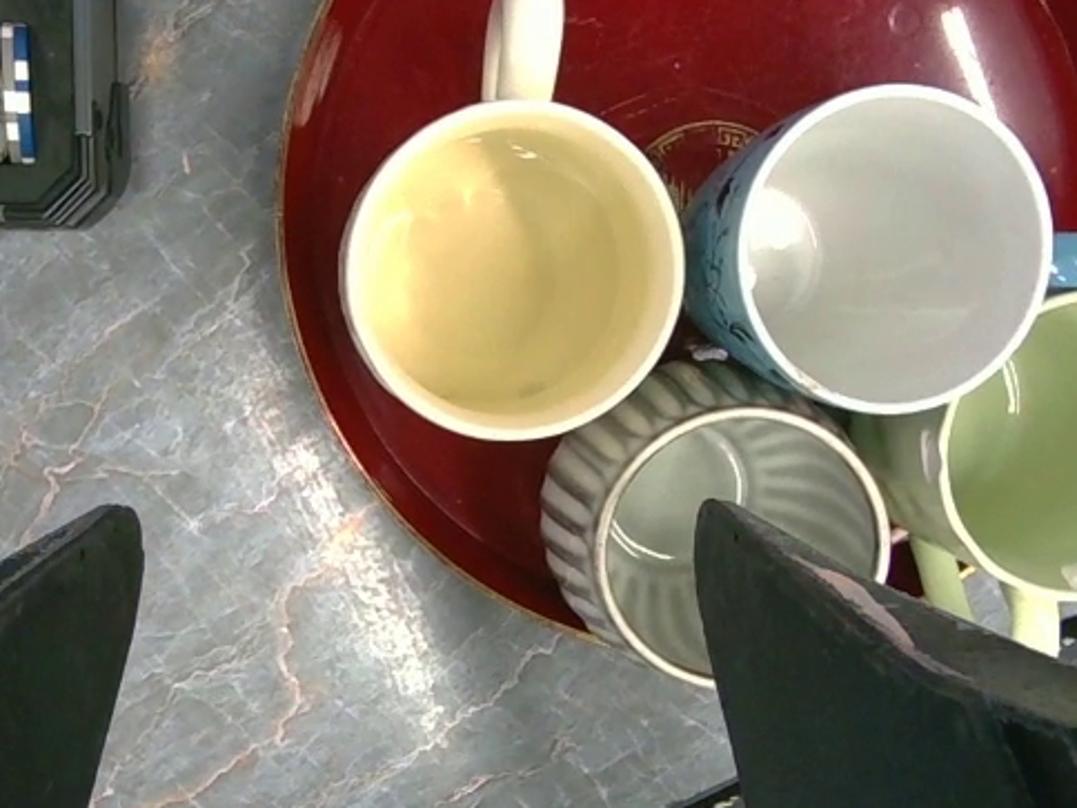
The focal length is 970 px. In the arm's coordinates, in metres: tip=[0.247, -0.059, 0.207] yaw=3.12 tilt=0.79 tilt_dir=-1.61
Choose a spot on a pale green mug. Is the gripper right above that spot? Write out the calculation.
Pale green mug: at (1055, 479)
Spot straight below the gripper: (408, 403)
Error right in the picture ≈ 0.213 m
Error up in the picture ≈ -0.024 m
Picture right, in the arm's axes = (cos(yaw), sin(yaw)) = (cos(3.12), sin(3.12)) = (-1.000, 0.022)
Picture up, in the arm's axes = (-sin(yaw), cos(yaw)) = (-0.022, -1.000)
Move = error right * picture right + error up * picture up = 0.213 * (-1.000, 0.022) + (-0.024) * (-0.022, -1.000) = (-0.212, 0.029) m
Target = tip + move = (0.247, -0.059) + (-0.212, 0.029) = (0.035, -0.030) m
Length of the move = sqrt((-0.212)^2 + 0.029^2) = 0.214 m
Lined up (within 0.02 m)? 0.214 >= 0.02, so no
